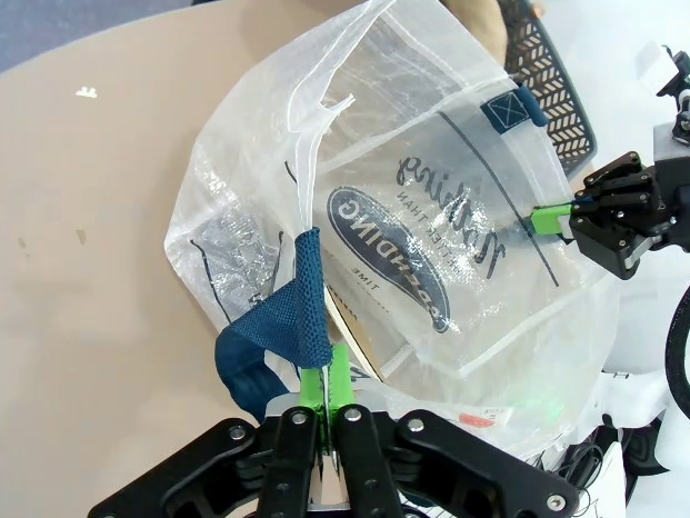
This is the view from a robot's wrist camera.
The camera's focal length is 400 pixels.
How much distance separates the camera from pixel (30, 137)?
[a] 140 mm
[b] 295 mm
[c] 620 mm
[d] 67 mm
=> b
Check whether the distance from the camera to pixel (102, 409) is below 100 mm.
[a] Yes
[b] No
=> b
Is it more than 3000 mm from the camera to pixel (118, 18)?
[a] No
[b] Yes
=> a
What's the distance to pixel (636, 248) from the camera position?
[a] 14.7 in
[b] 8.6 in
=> b
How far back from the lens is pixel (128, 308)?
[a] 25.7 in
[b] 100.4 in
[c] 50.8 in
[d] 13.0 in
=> d
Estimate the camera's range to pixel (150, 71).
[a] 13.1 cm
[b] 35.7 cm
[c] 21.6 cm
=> b
